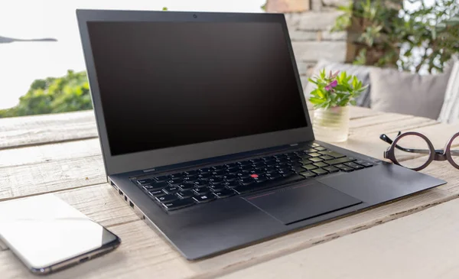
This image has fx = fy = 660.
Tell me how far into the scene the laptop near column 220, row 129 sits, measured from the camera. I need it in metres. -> 0.889 metres
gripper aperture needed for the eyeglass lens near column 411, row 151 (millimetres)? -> 48 millimetres
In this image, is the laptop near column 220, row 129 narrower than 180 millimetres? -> Nope
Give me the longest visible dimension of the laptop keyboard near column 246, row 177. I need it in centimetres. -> 27.3 centimetres
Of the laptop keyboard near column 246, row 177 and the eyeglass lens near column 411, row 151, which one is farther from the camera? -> The eyeglass lens
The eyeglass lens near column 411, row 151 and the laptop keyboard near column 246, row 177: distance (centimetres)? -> 28.5 centimetres
